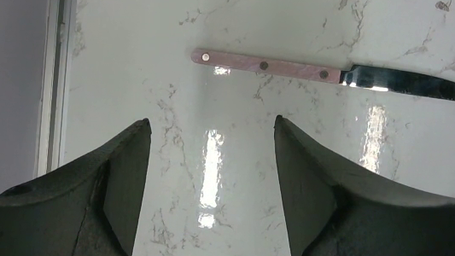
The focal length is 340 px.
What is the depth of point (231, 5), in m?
0.267
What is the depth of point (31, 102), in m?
0.328
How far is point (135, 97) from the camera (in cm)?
28.0
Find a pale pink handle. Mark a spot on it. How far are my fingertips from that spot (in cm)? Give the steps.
Where the fingertips would meet: pixel (211, 127), depth ~ 14.9 cm
Pale pink handle: pixel (270, 66), depth ~ 26.1 cm
Ahead = object depth - fingertip depth = 26.1 - 14.9 = 11.2 cm
Right of the fingertips ~ 4.5 cm
Down from the fingertips ~ -3.3 cm
Total distance = sqrt(ahead**2 + right**2 + down**2) = sqrt(11.2**2 + 4.5**2 + (-3.3)**2) = 12.5 cm
